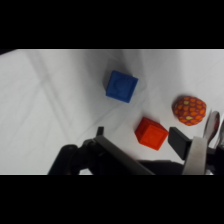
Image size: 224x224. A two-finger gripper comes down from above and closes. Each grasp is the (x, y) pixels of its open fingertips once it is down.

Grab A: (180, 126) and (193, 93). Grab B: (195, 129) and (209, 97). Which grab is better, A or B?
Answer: A

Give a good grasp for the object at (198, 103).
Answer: [[175, 122], [203, 98]]

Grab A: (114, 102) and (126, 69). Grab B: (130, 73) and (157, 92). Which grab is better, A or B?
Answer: A

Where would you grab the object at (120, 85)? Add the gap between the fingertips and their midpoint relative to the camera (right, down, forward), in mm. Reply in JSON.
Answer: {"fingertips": [[104, 81], [135, 91]], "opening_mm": 78, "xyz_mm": [19, -64, 288]}

